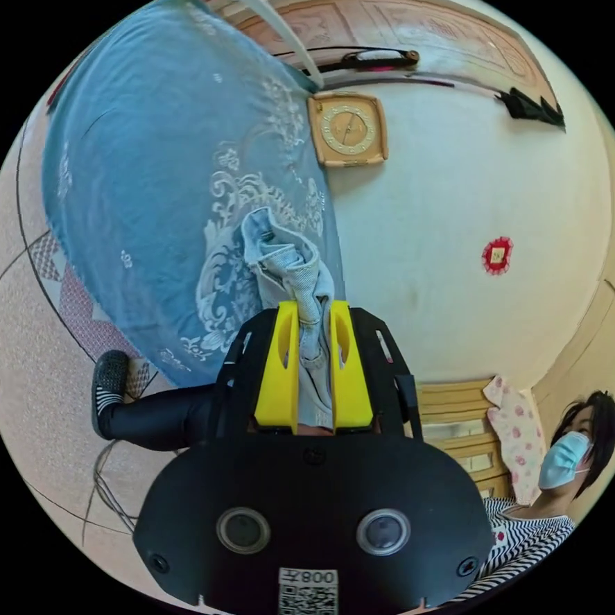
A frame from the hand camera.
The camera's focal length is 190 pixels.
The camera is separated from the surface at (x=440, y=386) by 85.1in.
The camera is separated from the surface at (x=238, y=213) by 15.5in.
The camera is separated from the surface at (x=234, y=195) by 14.6in.
